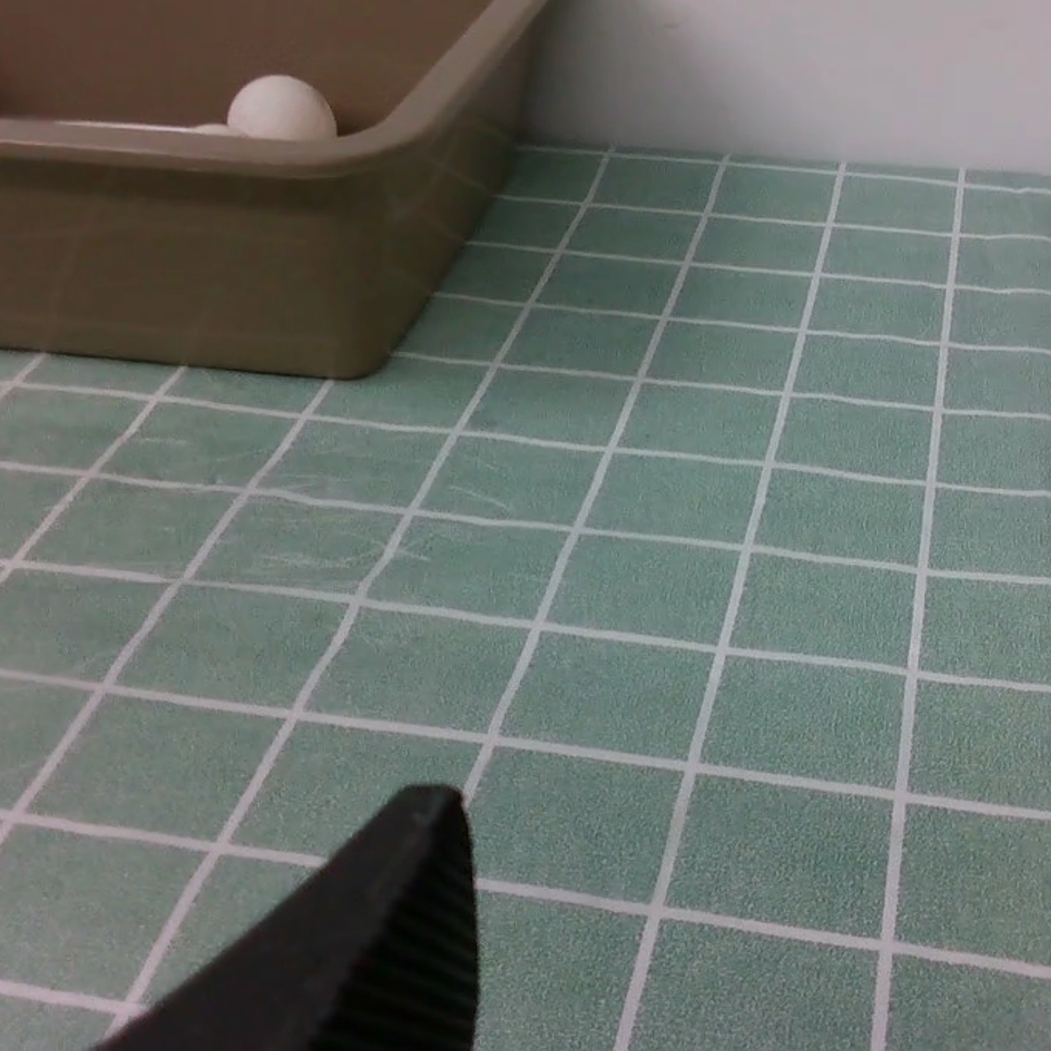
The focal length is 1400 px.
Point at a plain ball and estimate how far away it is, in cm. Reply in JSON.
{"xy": [281, 111], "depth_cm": 53.0}
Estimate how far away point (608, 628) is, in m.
0.359
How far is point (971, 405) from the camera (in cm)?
44.2
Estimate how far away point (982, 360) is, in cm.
46.3
